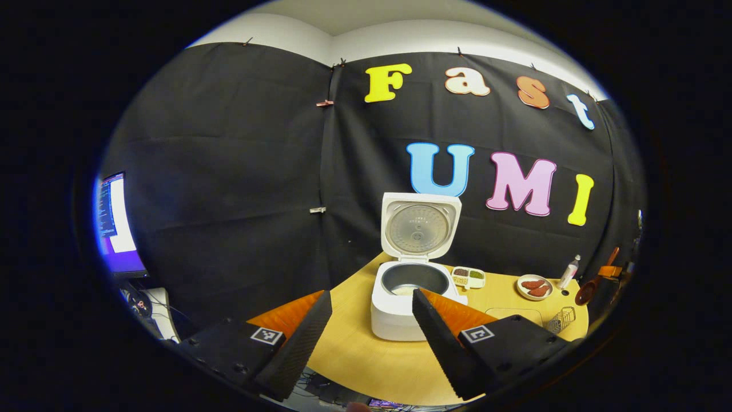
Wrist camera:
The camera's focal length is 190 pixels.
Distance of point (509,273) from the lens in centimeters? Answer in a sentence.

Judging by eye, point (509,273) is 68.1 cm from the camera.

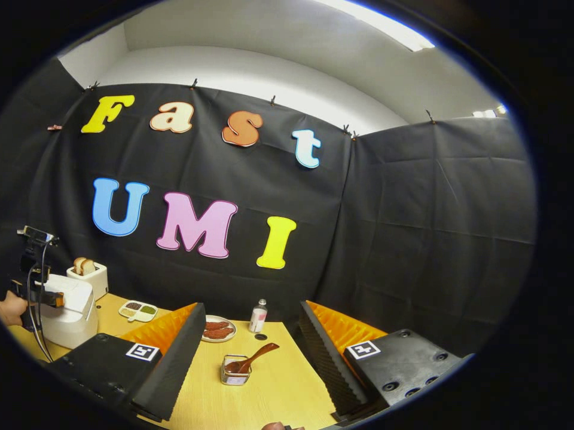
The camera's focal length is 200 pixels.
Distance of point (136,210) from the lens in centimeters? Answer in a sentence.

Judging by eye, point (136,210) is 71.0 cm from the camera.

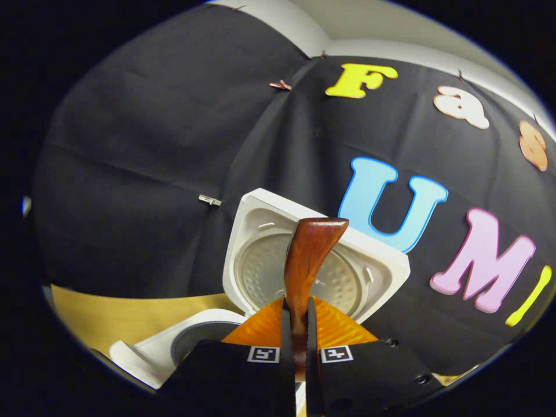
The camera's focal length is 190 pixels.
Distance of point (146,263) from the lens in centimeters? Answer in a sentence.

Judging by eye, point (146,263) is 78.7 cm from the camera.

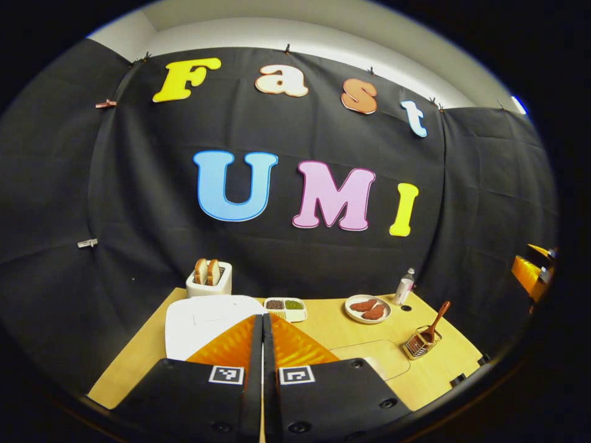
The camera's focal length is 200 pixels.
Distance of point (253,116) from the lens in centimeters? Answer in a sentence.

Judging by eye, point (253,116) is 68.7 cm from the camera.

